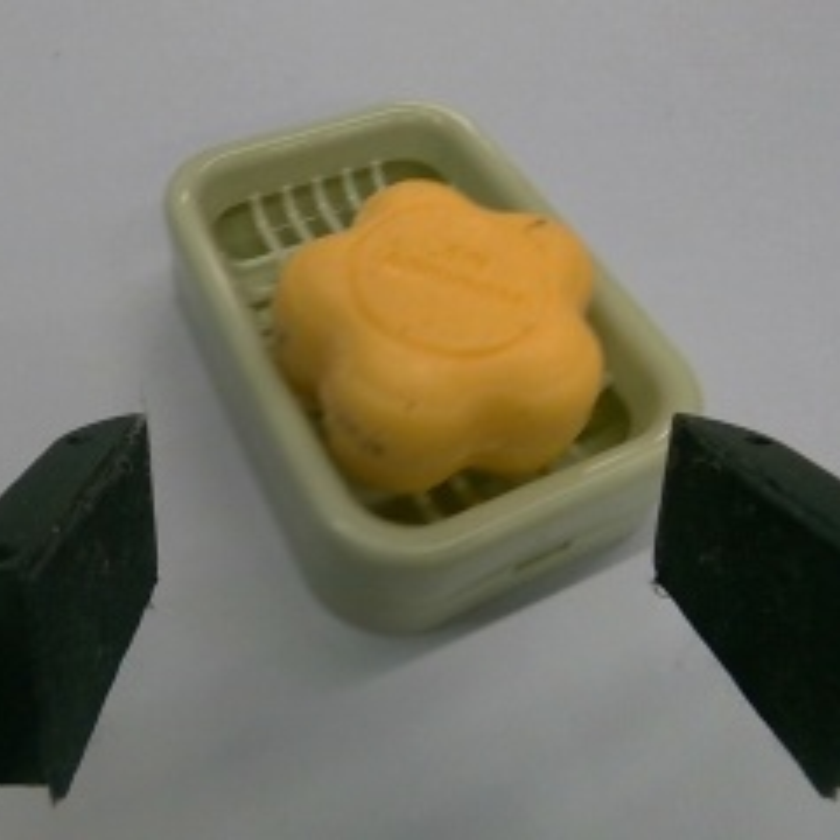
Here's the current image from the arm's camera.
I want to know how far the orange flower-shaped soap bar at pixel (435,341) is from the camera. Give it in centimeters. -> 12.8 cm.
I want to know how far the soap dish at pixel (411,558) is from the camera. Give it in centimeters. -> 13.6 cm.
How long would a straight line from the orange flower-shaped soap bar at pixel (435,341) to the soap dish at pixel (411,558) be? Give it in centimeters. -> 3.9 cm.
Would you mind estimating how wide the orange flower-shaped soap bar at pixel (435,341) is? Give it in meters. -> 0.057 m.
